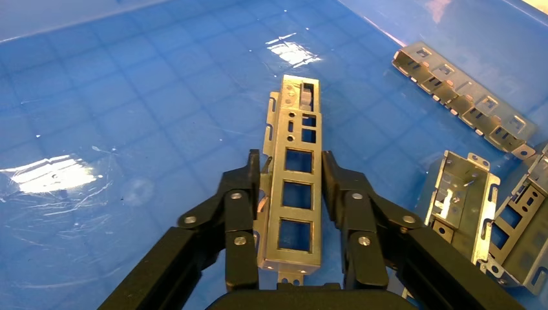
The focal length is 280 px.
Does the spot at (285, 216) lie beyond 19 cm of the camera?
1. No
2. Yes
1. No
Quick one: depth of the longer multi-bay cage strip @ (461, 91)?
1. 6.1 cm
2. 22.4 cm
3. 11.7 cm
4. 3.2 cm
2. 22.4 cm
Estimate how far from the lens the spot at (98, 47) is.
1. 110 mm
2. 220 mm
2. 220 mm
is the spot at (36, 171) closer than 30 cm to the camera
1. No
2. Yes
2. Yes
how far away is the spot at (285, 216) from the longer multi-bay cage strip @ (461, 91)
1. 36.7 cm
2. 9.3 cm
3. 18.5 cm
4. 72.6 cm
3. 18.5 cm
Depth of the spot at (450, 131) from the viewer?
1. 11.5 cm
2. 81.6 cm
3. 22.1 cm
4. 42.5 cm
3. 22.1 cm
